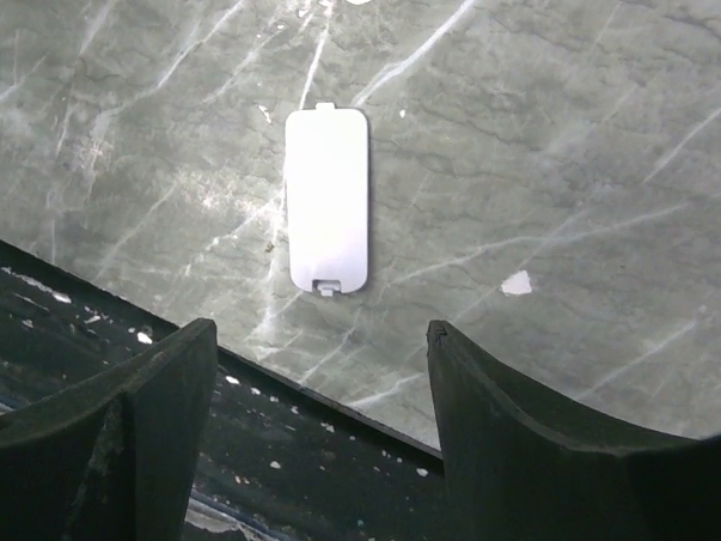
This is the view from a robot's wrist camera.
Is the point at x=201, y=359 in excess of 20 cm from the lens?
No.
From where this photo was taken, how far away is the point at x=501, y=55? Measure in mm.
158 mm.
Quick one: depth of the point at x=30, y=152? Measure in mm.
Maybe 187 mm.
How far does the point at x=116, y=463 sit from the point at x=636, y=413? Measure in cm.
They're about 17.4 cm apart.
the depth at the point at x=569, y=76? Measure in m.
About 0.157 m from the camera.
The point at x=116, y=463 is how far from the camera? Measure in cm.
Estimated at 8.1 cm.
